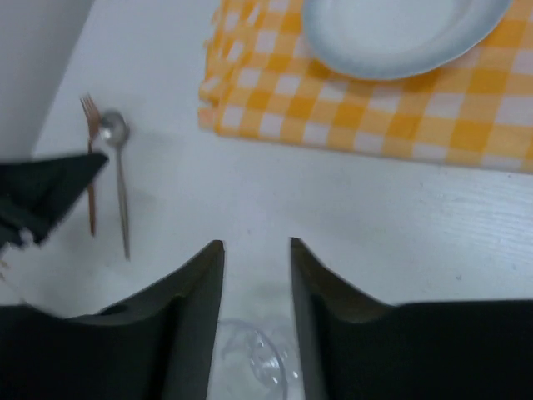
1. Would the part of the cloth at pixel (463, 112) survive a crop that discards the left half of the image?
Yes.
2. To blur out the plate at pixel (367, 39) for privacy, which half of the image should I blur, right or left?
Right.
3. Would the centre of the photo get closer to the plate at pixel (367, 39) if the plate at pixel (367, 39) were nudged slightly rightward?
No.
